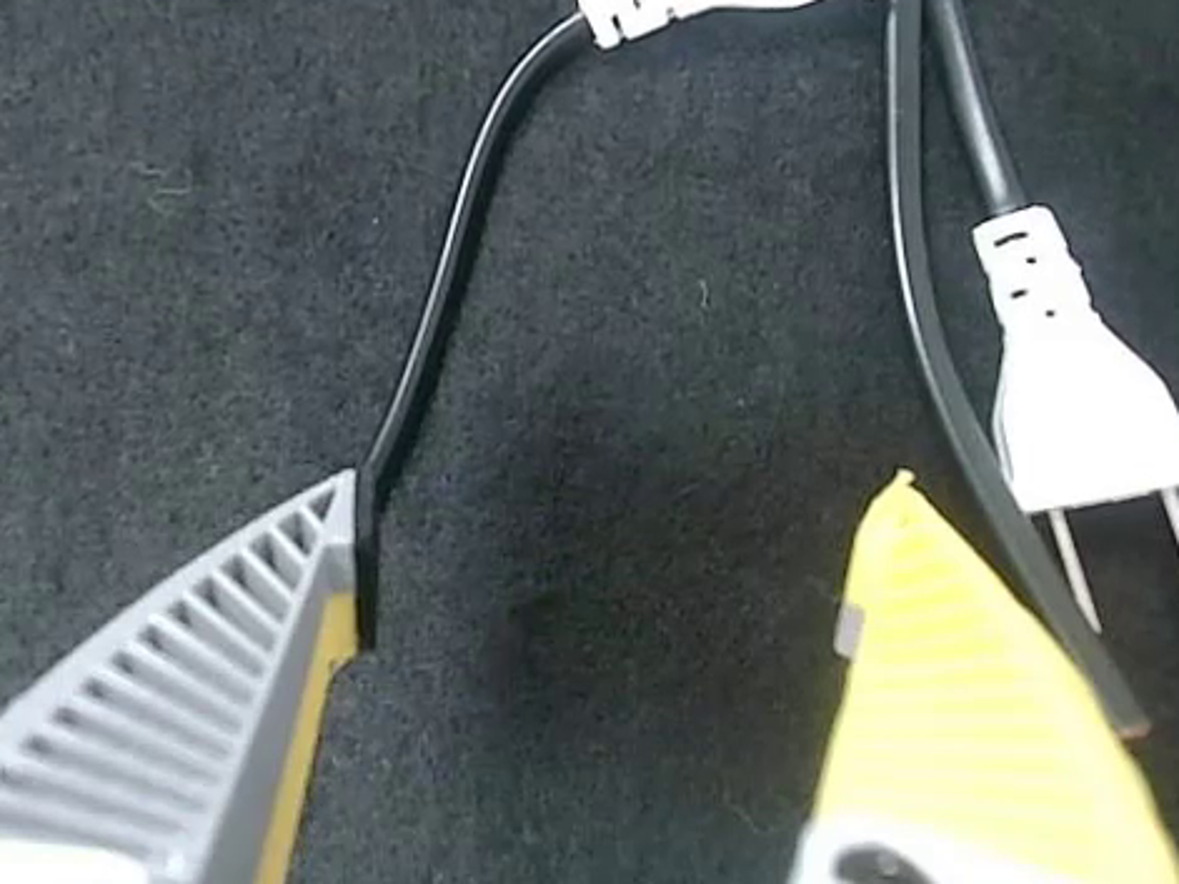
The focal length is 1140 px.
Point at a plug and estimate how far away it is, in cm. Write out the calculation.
Pixel: (1090, 429)
Edge pixels: (1007, 473), (1162, 381)
Apparent size = √((1162 - 1007)² + (473 - 381)²) = 180 px
True size ≈ 2.1 cm
Distance = focal length · true size / apparent size = 1140 · 2.1 / 180 = 13.3 cm
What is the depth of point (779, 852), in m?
0.146
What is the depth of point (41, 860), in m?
0.073
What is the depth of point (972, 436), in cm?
14.1
